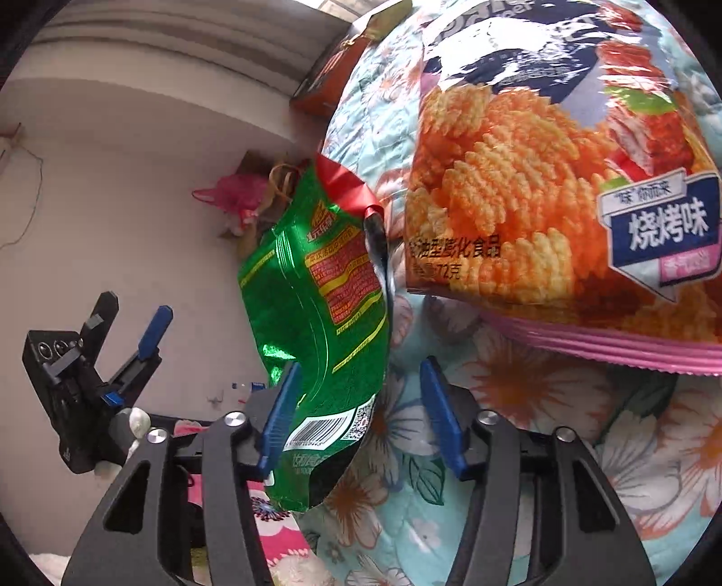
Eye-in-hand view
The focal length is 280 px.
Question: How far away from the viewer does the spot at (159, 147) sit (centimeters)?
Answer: It's roughly 87.7 centimeters from the lens.

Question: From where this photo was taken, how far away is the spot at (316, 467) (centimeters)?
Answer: It's 9.0 centimeters away.

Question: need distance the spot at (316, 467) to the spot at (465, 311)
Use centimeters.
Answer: Best guess: 8.4 centimeters.

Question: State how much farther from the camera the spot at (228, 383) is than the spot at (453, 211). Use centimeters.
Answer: It's 127.6 centimeters farther away.

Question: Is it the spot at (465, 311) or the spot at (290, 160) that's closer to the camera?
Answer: The spot at (465, 311) is closest.

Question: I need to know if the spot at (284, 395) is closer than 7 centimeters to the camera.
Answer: nope

